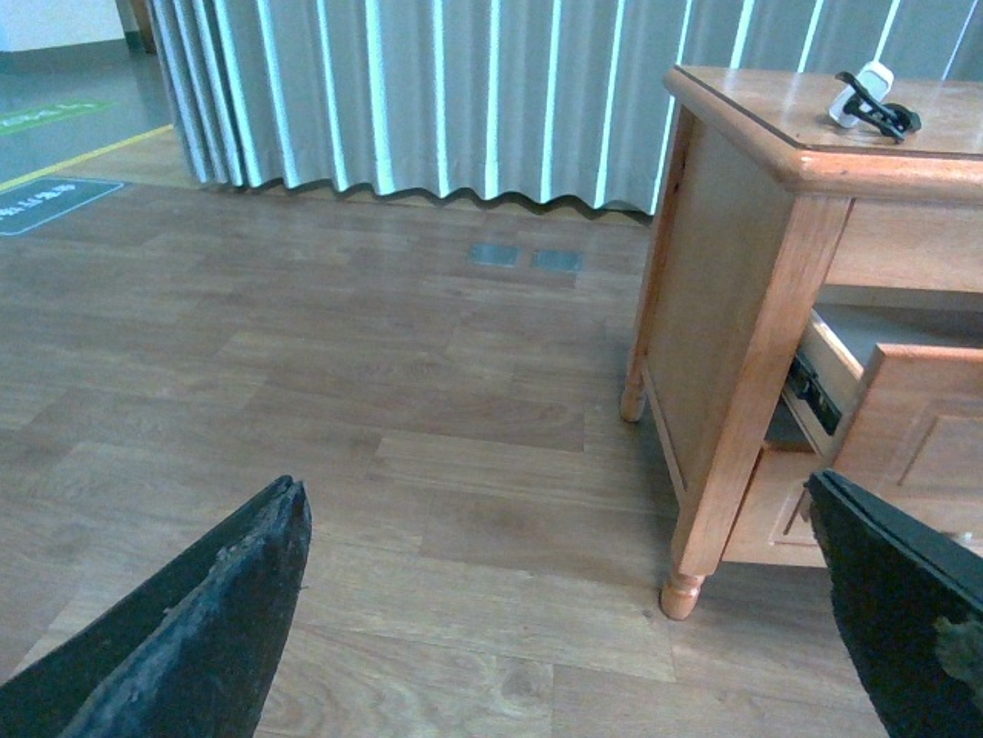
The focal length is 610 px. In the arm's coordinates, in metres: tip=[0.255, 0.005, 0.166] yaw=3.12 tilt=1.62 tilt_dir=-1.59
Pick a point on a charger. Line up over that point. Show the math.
Charger: at (871, 96)
Going straight down, the gripper lands: below the picture
Offset right in the picture ≈ 0.243 m
Offset up in the picture ≈ 0.365 m
Picture right, in the arm's axes = (cos(yaw), sin(yaw)) = (cos(3.12), sin(3.12)) = (-1.000, 0.022)
Picture up, in the arm's axes = (-sin(yaw), cos(yaw)) = (-0.022, -1.000)
Move = offset right × picture right + offset up × picture up = 0.243 × (-1.000, 0.022) + 0.365 × (-0.022, -1.000) = (-0.251, -0.360) m
Goal = tip + move = (0.255, 0.005) + (-0.251, -0.360) = (0.004, -0.355) m
Distance to move = √((-0.251)² + (-0.360)²) = 0.439 m
Lined up already (within 0.02 m)? 0.439 ≥ 0.02, so no
